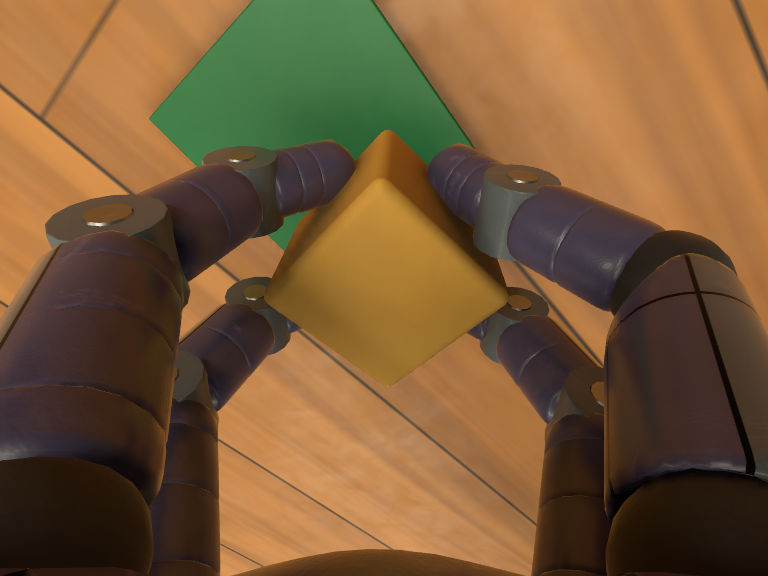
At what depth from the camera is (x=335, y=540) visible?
0.447m

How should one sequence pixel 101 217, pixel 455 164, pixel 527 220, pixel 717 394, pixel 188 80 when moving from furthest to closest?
pixel 188 80
pixel 455 164
pixel 527 220
pixel 101 217
pixel 717 394

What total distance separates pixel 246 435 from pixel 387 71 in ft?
0.972

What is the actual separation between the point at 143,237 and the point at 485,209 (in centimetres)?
7.8

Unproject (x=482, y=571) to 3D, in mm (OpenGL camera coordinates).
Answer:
(8, -24, -37)

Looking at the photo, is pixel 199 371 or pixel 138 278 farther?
pixel 199 371

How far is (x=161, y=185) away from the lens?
0.098 m

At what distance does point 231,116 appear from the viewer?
0.715 feet

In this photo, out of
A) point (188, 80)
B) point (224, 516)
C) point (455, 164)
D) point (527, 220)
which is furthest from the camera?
point (224, 516)

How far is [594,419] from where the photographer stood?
0.104 meters

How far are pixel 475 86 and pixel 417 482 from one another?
320 millimetres

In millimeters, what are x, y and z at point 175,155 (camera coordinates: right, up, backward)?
(-112, 71, -236)

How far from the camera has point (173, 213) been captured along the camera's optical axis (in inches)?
3.58

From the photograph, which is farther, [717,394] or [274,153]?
[274,153]

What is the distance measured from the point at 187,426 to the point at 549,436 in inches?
3.41

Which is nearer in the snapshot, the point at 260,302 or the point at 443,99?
the point at 260,302

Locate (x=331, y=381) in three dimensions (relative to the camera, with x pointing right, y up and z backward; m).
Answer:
(-0.039, -0.069, -0.323)

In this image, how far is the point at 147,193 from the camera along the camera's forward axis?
94mm

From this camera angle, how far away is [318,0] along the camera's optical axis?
7.46 inches

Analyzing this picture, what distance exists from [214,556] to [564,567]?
0.214 ft

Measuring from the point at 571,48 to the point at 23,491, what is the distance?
23.6cm

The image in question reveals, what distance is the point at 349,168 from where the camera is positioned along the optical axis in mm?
130

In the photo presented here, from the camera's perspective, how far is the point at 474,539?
432mm
